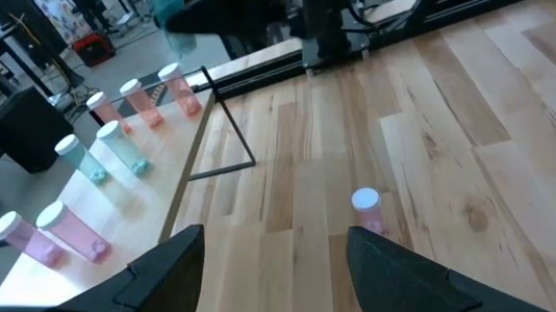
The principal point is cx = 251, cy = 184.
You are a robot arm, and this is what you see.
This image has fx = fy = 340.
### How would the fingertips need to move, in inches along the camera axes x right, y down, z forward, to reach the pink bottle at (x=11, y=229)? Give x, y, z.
(-8.8, 0.9, 7.5)

